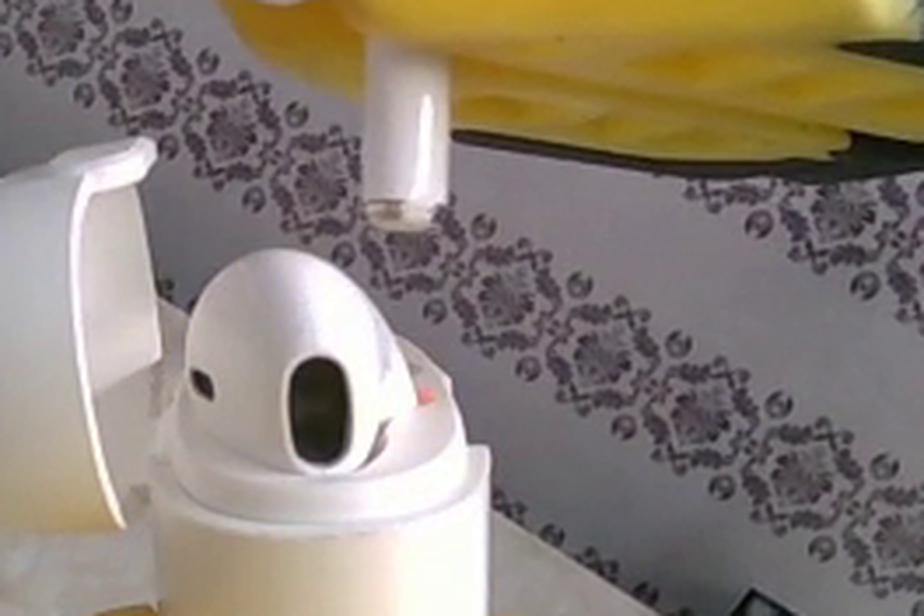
Held up as a printed transparency and seen from its printed side, which side of the earbud located at (295, 372) would the lid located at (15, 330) be on, left or right?
(A) left (B) right
A
From this camera angle, which side of the earbud located at (295, 372) should you avoid searching to find the lid: right or left?
(A) left (B) right
B
